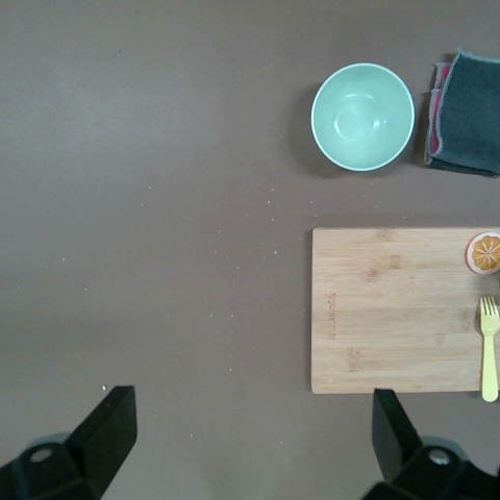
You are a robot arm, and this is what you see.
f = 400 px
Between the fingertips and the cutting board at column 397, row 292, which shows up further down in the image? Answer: The fingertips are further down in the image.
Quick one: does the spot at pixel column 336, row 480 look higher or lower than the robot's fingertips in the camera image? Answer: The spot at pixel column 336, row 480 is lower in the camera image.
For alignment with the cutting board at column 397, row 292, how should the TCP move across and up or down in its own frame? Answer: Move the gripper 16.6 centimeters right and 3.9 centimeters down.
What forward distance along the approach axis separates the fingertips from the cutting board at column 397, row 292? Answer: 37.7 centimeters ahead.
